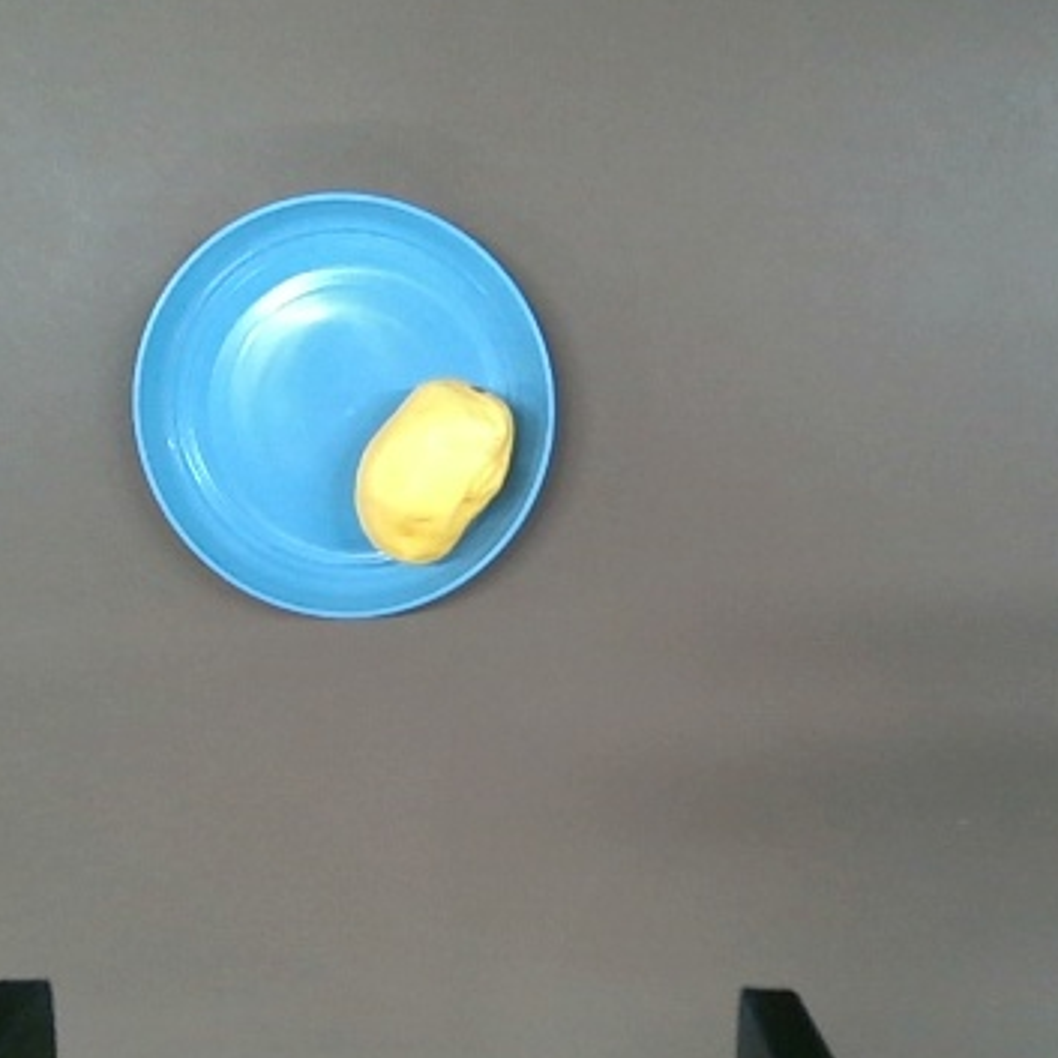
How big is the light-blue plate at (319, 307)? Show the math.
Physical size ≈ 19.8 cm
Opposite edges: (343, 196), (343, 615)
Size in pixels = 615 − 196 = 419 px
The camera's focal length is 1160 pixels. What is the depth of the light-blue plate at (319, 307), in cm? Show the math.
Distance = focal length × physical size ÷ size in pixels = 1160 × 19.8 ÷ 419 = 54.8 cm
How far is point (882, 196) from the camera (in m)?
0.553
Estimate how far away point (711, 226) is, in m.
0.555
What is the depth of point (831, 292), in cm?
56.1
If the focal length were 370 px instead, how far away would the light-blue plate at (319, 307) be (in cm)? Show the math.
Distance = focal length × physical size ÷ size in pixels = 370 × 19.8 ÷ 419 = 17.5 cm
